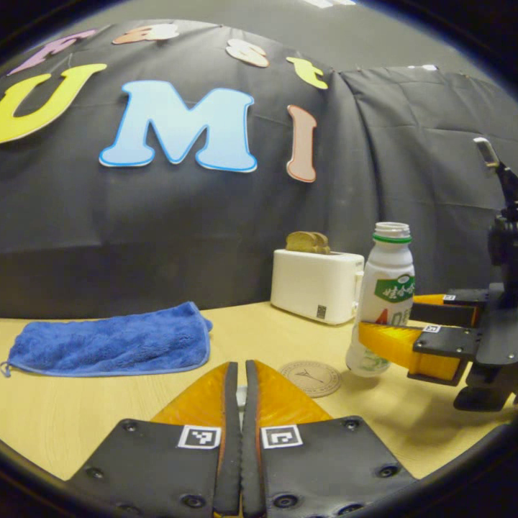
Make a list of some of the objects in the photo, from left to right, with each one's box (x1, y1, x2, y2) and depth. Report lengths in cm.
1. blue towel: [1, 301, 212, 377], 36.2 cm
2. blue letter M: [99, 81, 257, 172], 43.1 cm
3. white toaster: [271, 249, 365, 325], 48.6 cm
4. round wooden coaster: [279, 361, 340, 398], 28.0 cm

